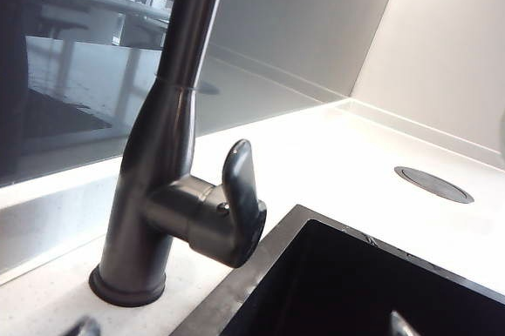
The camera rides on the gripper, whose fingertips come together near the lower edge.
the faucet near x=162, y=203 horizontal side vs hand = left
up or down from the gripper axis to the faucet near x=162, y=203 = down
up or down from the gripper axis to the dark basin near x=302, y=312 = down
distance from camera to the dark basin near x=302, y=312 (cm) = 48.5
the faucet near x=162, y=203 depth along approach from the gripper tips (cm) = 12.9
